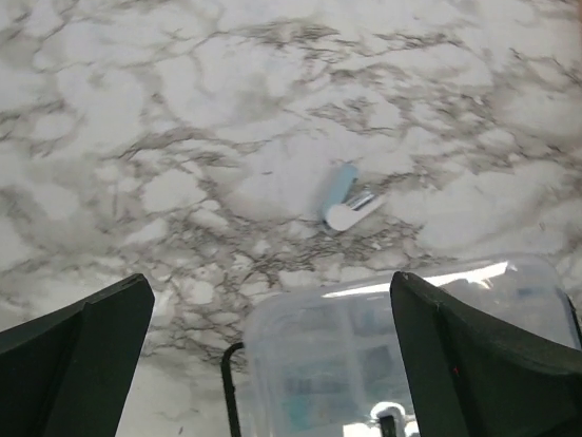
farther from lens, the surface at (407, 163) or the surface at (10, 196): The surface at (407, 163).
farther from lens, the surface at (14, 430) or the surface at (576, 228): The surface at (576, 228).
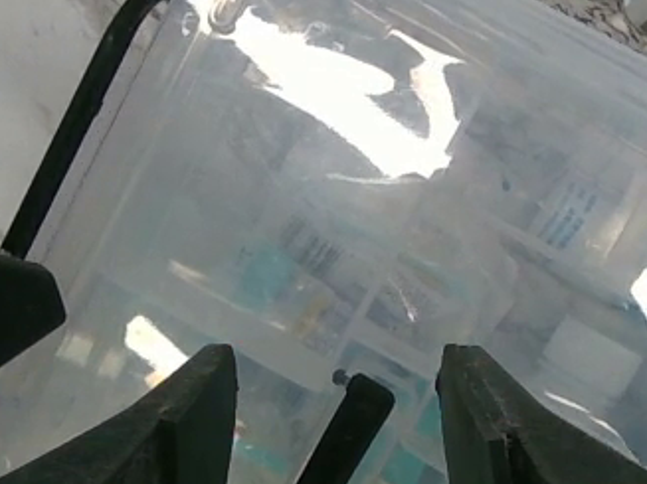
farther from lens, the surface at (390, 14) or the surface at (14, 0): The surface at (14, 0).
